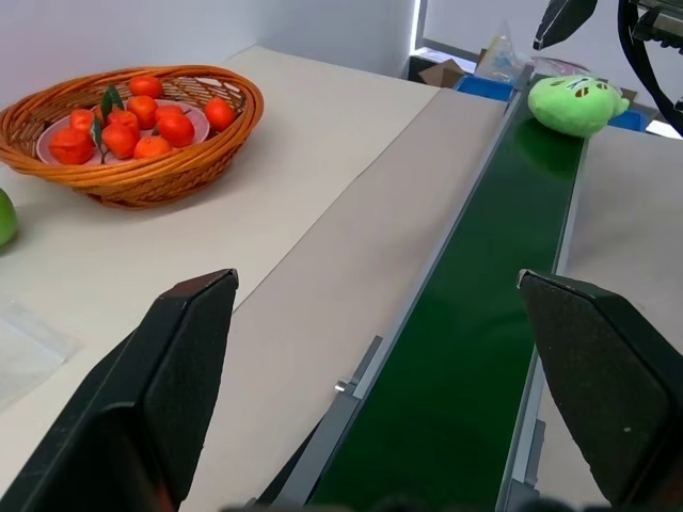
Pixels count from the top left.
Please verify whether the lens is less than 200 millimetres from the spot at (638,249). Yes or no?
No

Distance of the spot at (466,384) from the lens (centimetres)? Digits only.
23.9

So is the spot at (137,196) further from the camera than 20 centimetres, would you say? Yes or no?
Yes

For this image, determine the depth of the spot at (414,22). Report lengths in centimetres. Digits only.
128.9

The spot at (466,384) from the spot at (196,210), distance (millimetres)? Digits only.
320

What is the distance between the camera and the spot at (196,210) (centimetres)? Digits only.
43.5

